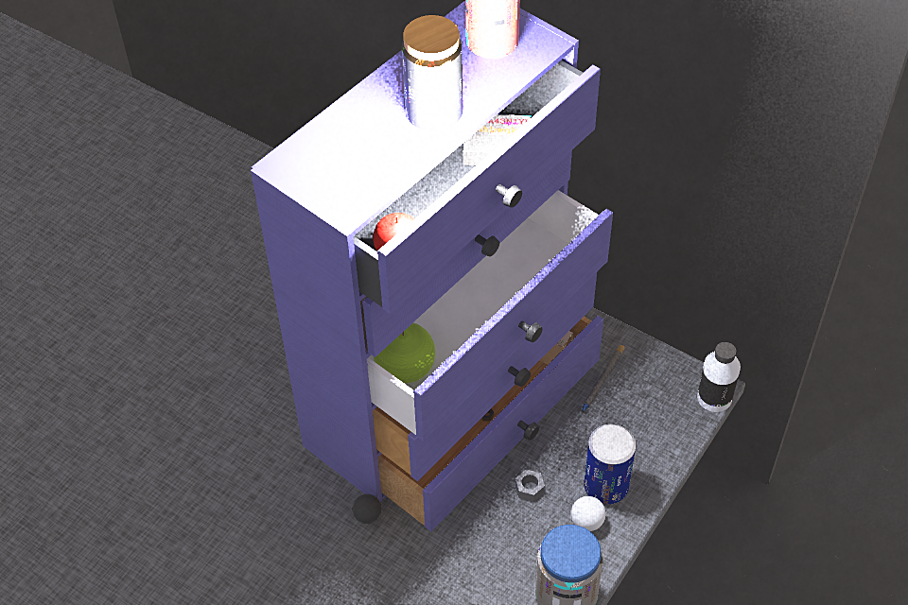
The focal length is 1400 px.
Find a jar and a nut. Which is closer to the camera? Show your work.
Jar: pixel (568, 567), depth ≈ 184.7 cm
Nut: pixel (530, 477), depth ≈ 206.6 cm
Compare the depths: 184.7 < 206.6
Closer: jar
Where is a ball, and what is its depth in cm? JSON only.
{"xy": [366, 509], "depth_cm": 200.6}
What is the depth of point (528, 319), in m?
1.89
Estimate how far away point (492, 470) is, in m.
2.09
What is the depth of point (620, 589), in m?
2.87
